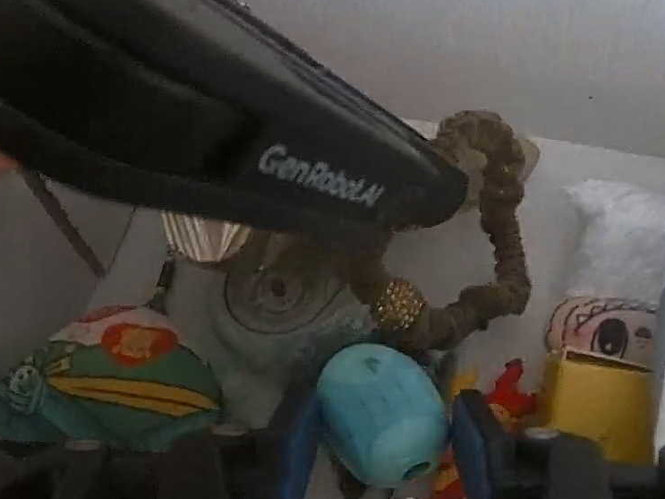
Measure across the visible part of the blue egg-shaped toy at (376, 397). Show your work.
Physical size ≈ 3.0 cm
Endpoints: (355, 345), (408, 477)
Apparent size = √((408 - 355)² + (477 - 345)²) = 142 px
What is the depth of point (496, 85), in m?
0.270
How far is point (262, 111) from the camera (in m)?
0.079
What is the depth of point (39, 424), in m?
0.174
